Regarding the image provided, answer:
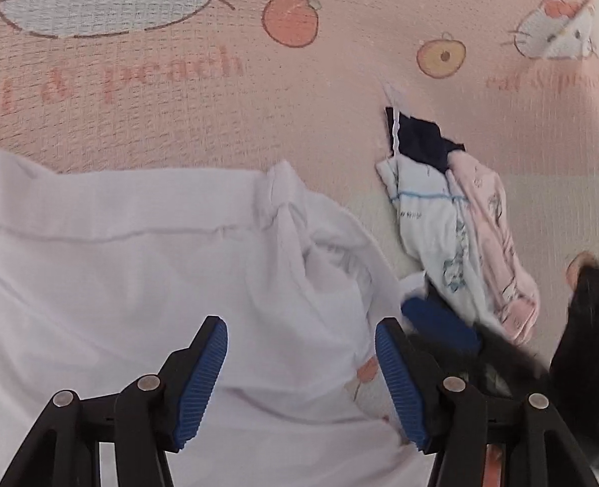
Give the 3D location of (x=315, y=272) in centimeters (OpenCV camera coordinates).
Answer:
(1.2, 2.0, 21.8)

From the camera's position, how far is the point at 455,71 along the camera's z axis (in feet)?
1.123

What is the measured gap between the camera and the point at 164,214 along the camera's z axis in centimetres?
17.4

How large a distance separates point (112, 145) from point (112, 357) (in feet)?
0.416

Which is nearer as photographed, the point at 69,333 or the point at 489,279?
the point at 69,333

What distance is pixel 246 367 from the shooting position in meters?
0.178

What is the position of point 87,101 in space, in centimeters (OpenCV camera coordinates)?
(-13.8, -9.1, 14.9)

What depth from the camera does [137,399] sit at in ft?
0.213

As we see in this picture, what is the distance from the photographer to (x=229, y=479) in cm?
15.3

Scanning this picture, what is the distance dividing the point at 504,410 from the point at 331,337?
0.481 feet

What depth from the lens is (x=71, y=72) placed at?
14.1cm

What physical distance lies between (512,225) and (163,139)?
0.445 m

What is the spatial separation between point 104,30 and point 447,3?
0.377m

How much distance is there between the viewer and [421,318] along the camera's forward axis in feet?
0.610

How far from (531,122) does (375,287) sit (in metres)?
0.348

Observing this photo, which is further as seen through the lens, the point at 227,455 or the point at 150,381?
the point at 227,455

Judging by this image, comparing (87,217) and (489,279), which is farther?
(489,279)

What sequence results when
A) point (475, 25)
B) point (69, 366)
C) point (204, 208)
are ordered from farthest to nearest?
point (475, 25)
point (204, 208)
point (69, 366)

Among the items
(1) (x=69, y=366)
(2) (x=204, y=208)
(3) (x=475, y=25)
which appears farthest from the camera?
(3) (x=475, y=25)

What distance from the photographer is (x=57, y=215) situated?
0.137 m

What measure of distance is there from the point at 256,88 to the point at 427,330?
0.217m

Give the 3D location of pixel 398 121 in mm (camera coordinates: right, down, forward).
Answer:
(108, -132, 305)

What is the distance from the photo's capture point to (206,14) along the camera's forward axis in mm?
196
